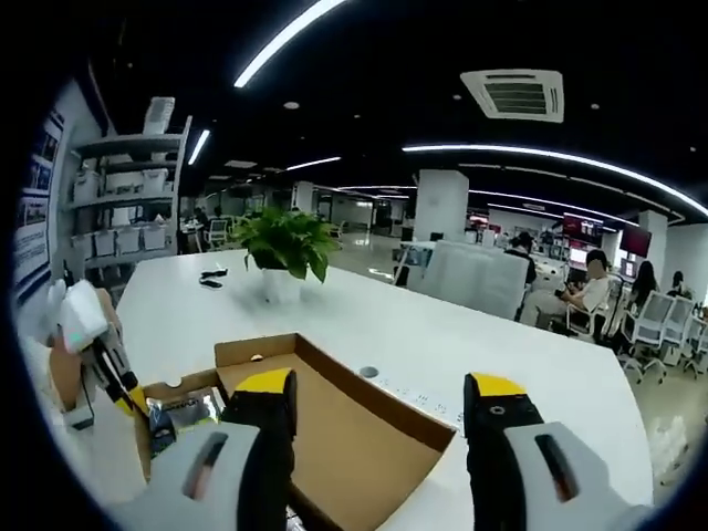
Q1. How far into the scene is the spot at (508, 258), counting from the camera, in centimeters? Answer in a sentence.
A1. The spot at (508, 258) sits 86.9 centimeters from the camera.

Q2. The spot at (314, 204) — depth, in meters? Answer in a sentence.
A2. Seen from the camera, the spot at (314, 204) lies at a depth of 5.018 meters.

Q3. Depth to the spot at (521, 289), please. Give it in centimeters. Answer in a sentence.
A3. Looking through the camera, the spot at (521, 289) is about 81.2 centimeters away.

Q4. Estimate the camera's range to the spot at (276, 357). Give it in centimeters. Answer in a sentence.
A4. The camera is separated from the spot at (276, 357) by 35.0 centimeters.

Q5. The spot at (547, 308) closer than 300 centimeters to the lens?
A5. Yes

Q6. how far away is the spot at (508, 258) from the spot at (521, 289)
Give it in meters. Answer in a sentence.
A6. The 3D distance between the spot at (521, 289) and the spot at (508, 258) comes to 0.146 meters.

